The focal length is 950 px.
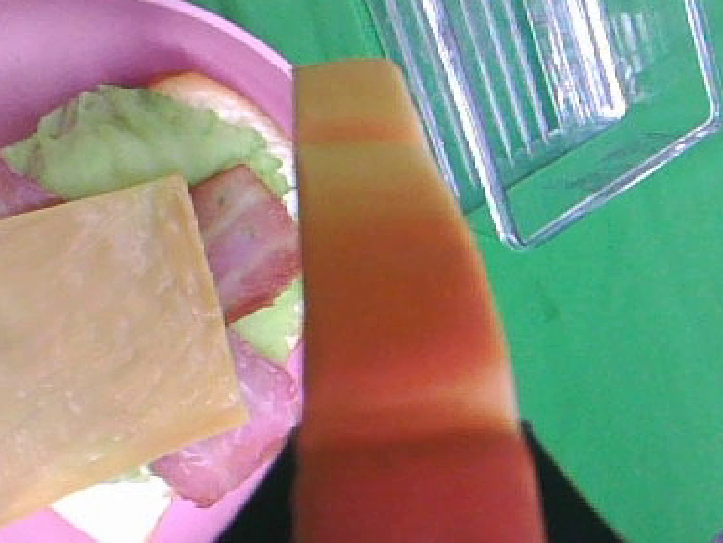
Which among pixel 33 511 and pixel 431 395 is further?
pixel 33 511

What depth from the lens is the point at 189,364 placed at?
0.946ft

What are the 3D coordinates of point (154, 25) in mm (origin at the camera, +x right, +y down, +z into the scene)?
(-62, -74, 288)

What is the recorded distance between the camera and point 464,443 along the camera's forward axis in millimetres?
81

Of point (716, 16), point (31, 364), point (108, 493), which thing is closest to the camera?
point (31, 364)

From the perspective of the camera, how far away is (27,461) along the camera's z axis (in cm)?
26.8

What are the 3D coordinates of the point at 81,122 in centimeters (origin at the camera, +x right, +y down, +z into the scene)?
(-8.0, -4.3, 27.5)

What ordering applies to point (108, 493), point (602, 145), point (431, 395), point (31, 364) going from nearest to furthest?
point (431, 395) → point (31, 364) → point (108, 493) → point (602, 145)

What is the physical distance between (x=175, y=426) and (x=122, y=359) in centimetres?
2.6

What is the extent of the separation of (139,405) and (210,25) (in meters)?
0.115

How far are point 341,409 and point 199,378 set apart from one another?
0.697 feet

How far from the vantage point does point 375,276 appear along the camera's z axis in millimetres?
98

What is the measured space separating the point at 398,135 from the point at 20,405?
0.578 ft

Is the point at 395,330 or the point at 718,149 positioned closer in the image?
the point at 395,330

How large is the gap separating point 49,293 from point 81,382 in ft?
0.088

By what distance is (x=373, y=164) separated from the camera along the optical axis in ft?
0.399

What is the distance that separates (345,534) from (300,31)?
28.7 centimetres

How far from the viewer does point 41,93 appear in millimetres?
288

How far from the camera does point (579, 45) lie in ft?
1.363

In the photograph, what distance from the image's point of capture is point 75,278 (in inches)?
10.68

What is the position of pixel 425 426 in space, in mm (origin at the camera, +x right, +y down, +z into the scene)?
(6, 13, 82)

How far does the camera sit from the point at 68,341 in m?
0.271

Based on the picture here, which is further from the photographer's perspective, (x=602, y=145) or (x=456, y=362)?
(x=602, y=145)
